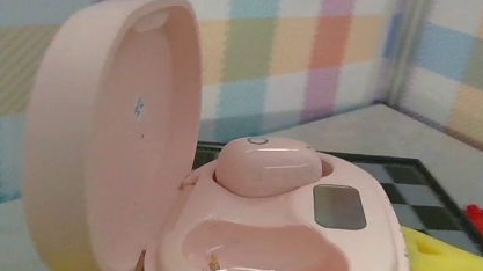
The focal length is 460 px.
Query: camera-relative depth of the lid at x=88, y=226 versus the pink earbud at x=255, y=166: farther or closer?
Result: Closer.
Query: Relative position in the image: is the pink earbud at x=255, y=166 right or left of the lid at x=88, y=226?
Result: Right.
